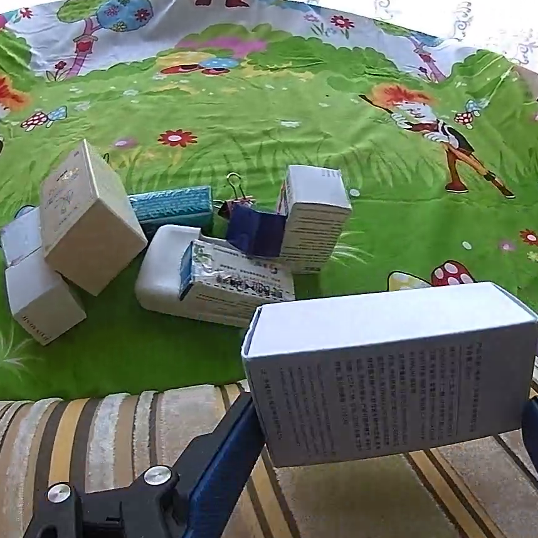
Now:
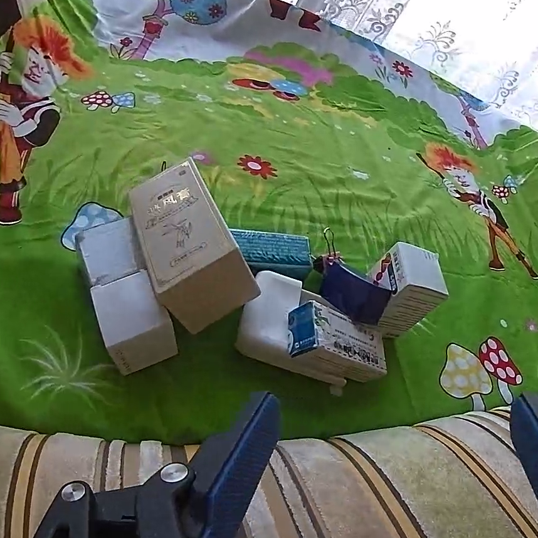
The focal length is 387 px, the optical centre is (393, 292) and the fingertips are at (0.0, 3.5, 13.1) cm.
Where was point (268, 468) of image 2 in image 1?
[130, 410]
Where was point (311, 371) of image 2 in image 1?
[213, 315]
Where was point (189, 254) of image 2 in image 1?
[67, 217]
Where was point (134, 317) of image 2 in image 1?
[34, 286]
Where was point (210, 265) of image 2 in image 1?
[80, 220]
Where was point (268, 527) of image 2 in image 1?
[105, 466]
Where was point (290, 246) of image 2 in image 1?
[190, 198]
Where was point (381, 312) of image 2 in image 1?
[280, 242]
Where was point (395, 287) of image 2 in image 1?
[287, 211]
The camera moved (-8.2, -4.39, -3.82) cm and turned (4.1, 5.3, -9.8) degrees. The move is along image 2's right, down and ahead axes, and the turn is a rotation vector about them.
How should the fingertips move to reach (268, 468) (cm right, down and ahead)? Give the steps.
Same point in image 1: (130, 410)
Lens distortion: too large to triangulate
Depth ≈ 16.6 cm
Right of the camera ≈ -6.0 cm
Down from the camera ≈ 8.5 cm
Offset = (right, down, depth) - fingertips = (-6.0, 8.5, 16.6) - (0.0, 3.5, 13.1) = (-6.0, 5.0, 3.5) cm
Would closing now pinch that exact spot? no
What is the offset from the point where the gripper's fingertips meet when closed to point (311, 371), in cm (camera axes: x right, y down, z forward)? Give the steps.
Same point in image 1: (213, 315)
Lens distortion: too large to triangulate
Depth ≈ 24.9 cm
Right of the camera ≈ -5.4 cm
Down from the camera ≈ 5.2 cm
Offset = (right, down, depth) - fingertips = (-5.4, 5.2, 24.9) - (0.0, 3.5, 13.1) = (-5.4, 1.7, 11.8) cm
Would closing now pinch that exact spot? no
